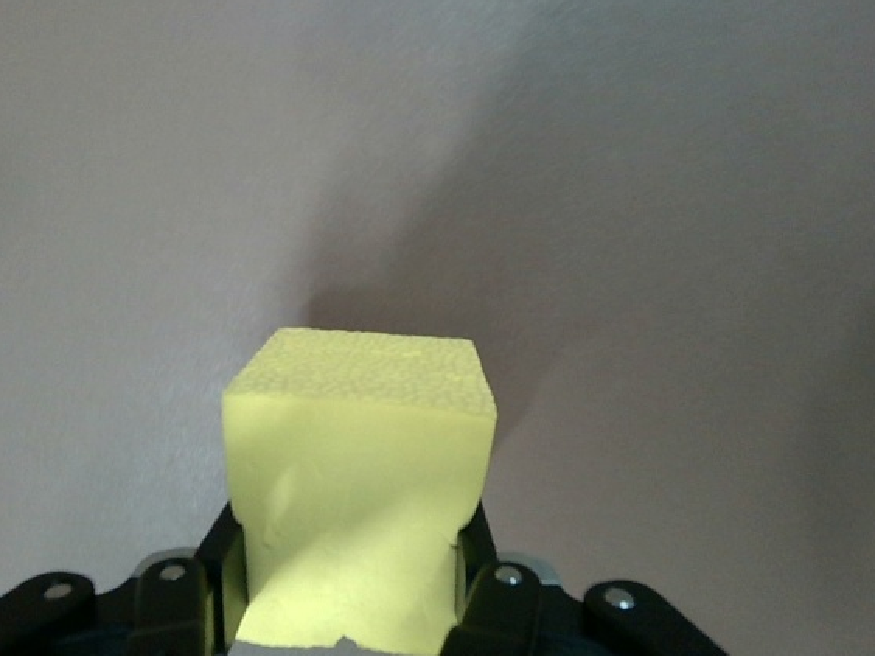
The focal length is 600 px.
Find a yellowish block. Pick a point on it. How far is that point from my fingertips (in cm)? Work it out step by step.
Where the fingertips would meet: pixel (355, 542), depth ≈ 16.4 cm
Yellowish block: pixel (359, 432), depth ≈ 12.6 cm
Ahead = object depth − fingertip depth = 12.6 − 16.4 = -3.8 cm
Right of the fingertips ≈ 0.3 cm
Down from the fingertips ≈ -3.8 cm
Total distance = √(ahead² + right² + down²) = √((-3.8)² + 0.3² + (-3.8)²) = 5.4 cm
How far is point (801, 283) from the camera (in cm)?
19.8
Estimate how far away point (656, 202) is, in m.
0.194
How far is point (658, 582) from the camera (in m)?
0.217
